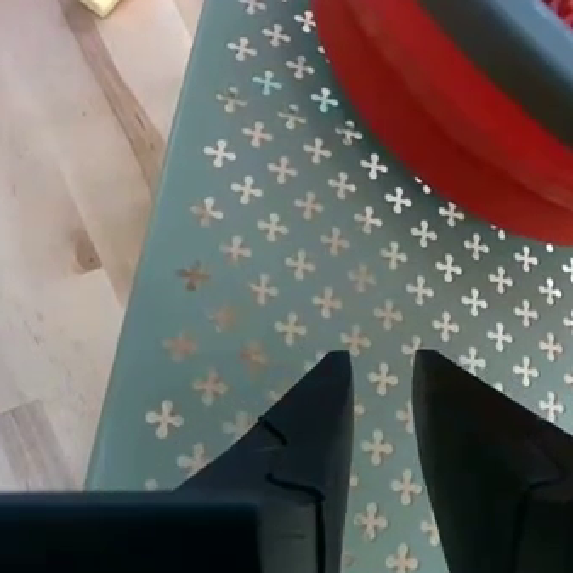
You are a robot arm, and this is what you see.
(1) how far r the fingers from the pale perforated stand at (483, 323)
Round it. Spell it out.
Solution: Five centimetres
